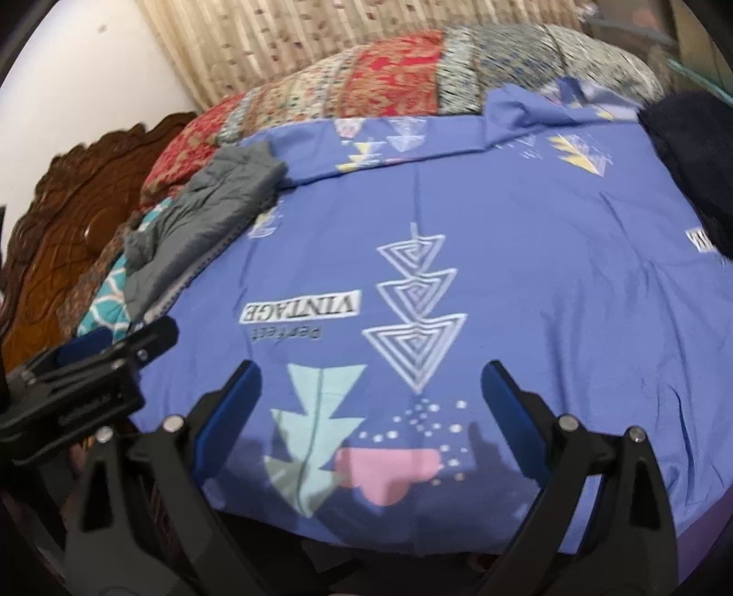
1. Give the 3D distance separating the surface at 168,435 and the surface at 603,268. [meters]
0.323 m
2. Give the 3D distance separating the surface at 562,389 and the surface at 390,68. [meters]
0.730 m
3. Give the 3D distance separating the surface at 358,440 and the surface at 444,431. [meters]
0.071 m
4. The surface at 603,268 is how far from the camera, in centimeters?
20.3 cm
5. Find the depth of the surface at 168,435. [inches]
2.3 in
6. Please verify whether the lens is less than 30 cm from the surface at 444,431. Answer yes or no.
yes
